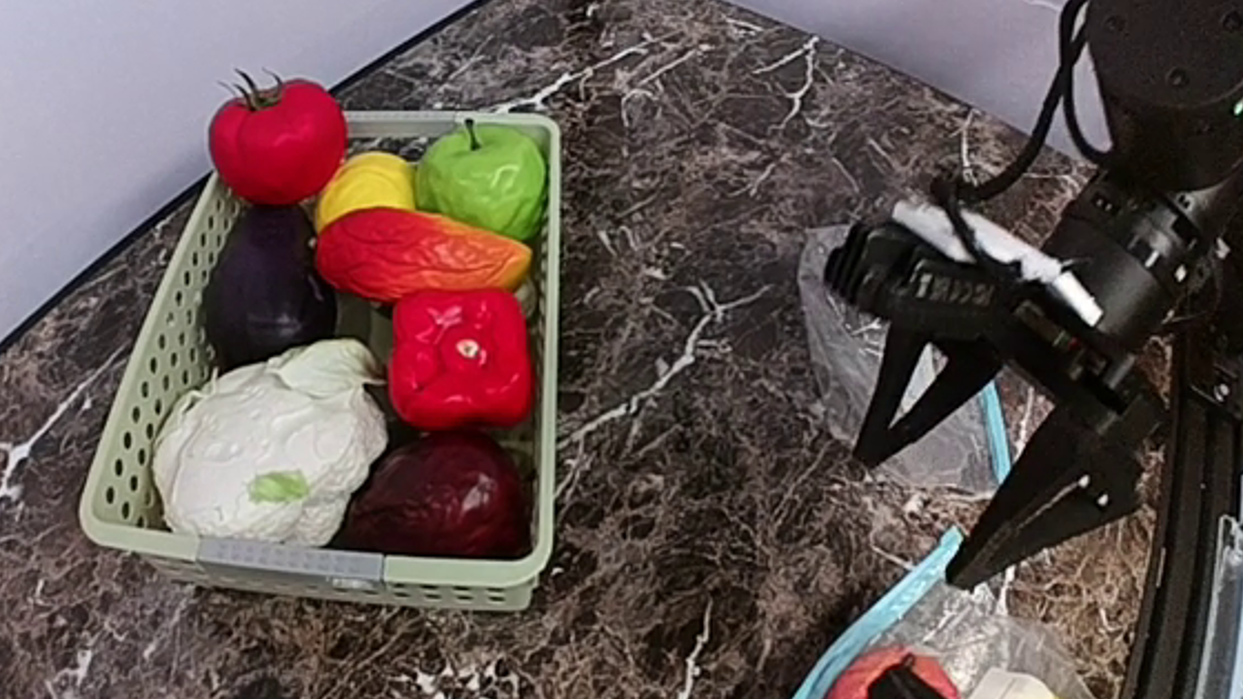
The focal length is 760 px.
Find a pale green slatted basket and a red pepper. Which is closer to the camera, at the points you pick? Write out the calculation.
Pale green slatted basket: at (220, 560), depth ≈ 27.3 cm
Red pepper: at (458, 369), depth ≈ 34.4 cm
Depths: 27.3 < 34.4
Closer to the camera: pale green slatted basket
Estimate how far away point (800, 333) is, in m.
0.466
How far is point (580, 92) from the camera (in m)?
0.622
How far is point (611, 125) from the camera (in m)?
0.593
